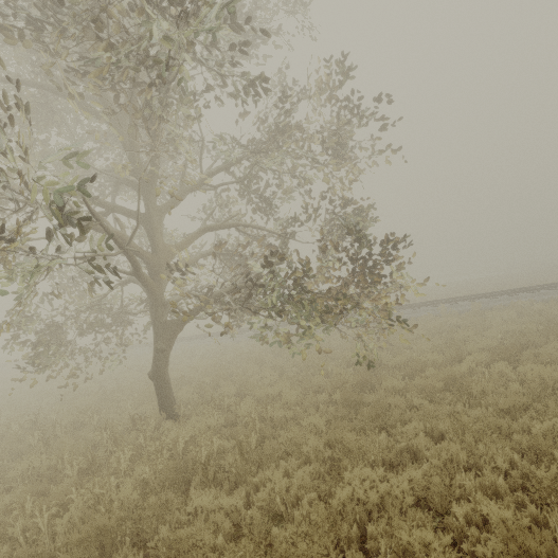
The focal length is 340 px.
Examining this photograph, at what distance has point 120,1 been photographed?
14.1 ft

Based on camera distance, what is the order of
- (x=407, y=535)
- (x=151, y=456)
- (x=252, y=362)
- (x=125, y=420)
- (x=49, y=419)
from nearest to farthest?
(x=407, y=535) < (x=151, y=456) < (x=125, y=420) < (x=49, y=419) < (x=252, y=362)

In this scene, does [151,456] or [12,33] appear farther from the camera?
[151,456]

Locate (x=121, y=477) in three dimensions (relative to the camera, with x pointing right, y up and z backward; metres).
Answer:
(-2.94, -3.73, -6.43)

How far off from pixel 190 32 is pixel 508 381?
9164 mm

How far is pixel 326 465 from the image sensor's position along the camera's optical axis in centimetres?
559

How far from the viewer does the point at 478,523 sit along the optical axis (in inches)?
146

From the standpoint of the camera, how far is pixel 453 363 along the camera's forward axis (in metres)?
9.57

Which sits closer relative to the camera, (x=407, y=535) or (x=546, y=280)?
(x=407, y=535)

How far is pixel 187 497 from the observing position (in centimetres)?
587

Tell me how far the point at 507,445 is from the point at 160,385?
7769 mm

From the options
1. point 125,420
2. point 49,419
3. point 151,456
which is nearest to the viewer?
point 151,456

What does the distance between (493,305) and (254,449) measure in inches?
654

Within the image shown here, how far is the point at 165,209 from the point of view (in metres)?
9.49

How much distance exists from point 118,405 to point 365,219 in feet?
34.5

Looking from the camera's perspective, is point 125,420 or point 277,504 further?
point 125,420

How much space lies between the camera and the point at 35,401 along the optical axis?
14153 millimetres

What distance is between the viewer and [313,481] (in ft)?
16.4

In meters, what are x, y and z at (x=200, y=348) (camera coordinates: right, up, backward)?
(-4.79, -4.40, -21.24)

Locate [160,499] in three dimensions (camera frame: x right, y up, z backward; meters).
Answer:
(-1.87, -3.53, -5.42)

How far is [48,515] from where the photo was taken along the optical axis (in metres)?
5.22

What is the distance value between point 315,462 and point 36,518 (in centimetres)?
445
